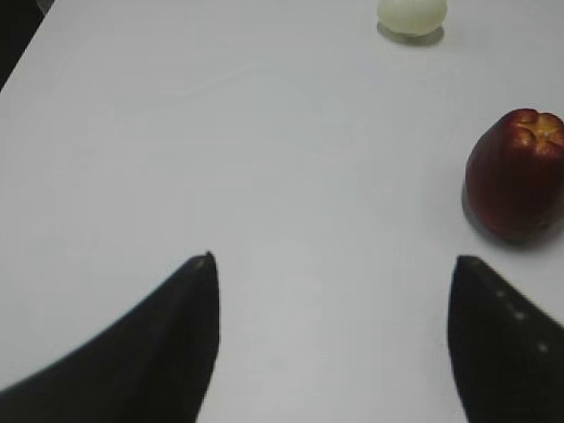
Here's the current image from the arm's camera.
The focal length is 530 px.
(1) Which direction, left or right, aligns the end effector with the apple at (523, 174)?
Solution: Right, that's it.
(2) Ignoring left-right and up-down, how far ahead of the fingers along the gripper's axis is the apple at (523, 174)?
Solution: Approx. 0.197 meters.
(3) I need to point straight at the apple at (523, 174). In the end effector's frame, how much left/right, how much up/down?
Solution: Move 0.116 meters right and 0.051 meters down.
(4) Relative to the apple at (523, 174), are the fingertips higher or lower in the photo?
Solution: The fingertips are lower in the photo.
